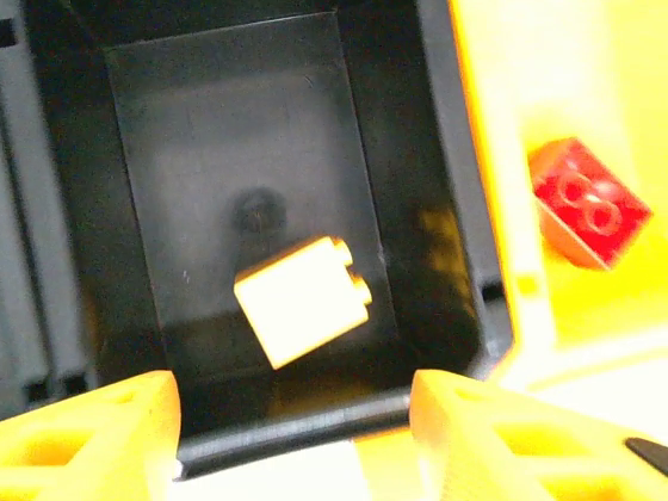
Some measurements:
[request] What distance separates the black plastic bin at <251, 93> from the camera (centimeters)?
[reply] 19.7 cm
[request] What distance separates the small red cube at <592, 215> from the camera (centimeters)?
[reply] 19.0 cm
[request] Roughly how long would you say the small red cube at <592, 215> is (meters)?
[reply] 0.052 m
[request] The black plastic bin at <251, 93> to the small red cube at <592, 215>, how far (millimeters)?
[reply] 149 mm
